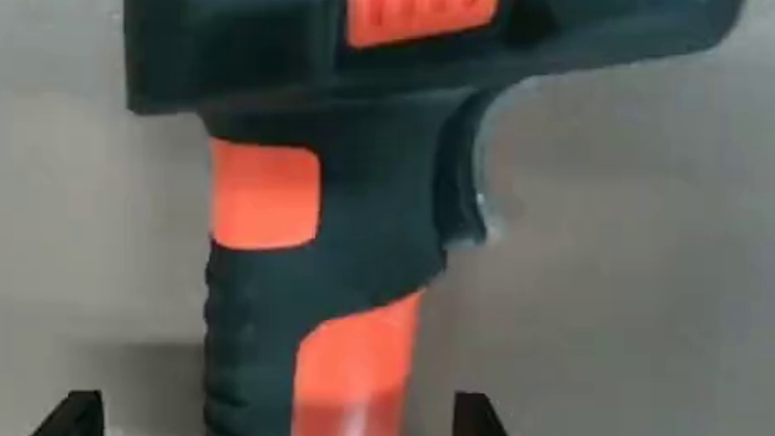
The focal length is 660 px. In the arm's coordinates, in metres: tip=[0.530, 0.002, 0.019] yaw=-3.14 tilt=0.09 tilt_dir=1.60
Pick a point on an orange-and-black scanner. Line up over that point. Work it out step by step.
Orange-and-black scanner: pixel (341, 22)
Where the gripper would land: (281, 407)
Offset right in the image ≈ 0.013 m
Offset up in the image ≈ 0.087 m
Image right, in the arm's axes = (cos(yaw), sin(yaw)) = (cos(-3.14), sin(-3.14)) = (-1.000, -0.002)
Image up, in the arm's axes = (-sin(yaw), cos(yaw)) = (0.002, -1.000)
Move = offset right × image right + offset up × image up = 0.013 × (-1.000, -0.002) + 0.087 × (0.002, -1.000) = (-0.013, -0.087) m
Target = tip + move = (0.530, 0.002) + (-0.013, -0.087) = (0.517, -0.085) m
Distance to move = √((-0.013)² + (-0.087)²) = 0.088 m
Lined up before the move (within 0.02 m)? 0.088 ≥ 0.02, so no
